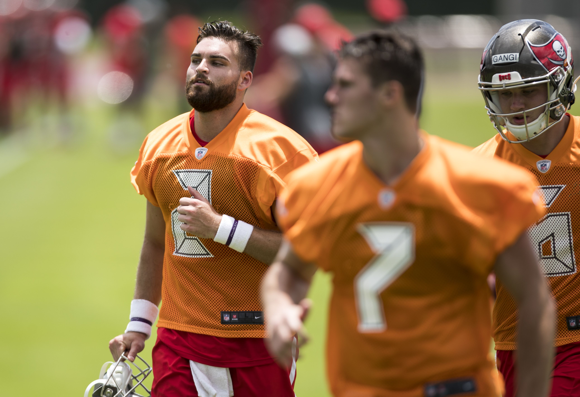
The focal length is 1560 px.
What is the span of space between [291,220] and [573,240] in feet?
8.11

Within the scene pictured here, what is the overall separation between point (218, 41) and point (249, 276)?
4.24 ft

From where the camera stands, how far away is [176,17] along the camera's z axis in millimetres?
47750

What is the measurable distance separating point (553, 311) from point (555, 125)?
2.62m

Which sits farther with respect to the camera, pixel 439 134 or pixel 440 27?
pixel 440 27

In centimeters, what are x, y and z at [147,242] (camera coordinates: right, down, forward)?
(-84, 26, 914)

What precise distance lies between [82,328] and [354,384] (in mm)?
13594

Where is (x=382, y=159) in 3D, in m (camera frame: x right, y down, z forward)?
(0.34, -0.14, 5.69)

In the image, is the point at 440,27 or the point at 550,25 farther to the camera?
the point at 440,27

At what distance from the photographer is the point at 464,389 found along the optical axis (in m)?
5.65

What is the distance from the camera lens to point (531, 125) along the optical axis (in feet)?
25.7

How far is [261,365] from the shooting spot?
845cm

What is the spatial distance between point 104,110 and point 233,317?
45904mm

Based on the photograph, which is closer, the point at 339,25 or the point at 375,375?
the point at 375,375

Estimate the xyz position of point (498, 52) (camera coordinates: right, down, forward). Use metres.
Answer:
(1.09, -0.77, 8.19)

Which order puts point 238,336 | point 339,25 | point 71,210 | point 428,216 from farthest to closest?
1. point 339,25
2. point 71,210
3. point 238,336
4. point 428,216

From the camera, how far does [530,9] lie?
68.7 metres

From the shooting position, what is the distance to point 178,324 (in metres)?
8.52

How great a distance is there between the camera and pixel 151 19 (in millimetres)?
49406

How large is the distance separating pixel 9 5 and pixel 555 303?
191ft

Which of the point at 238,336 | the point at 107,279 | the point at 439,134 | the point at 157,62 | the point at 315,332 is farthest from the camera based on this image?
the point at 157,62

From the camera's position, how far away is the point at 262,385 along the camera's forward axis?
842cm

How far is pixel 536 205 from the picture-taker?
5426 millimetres
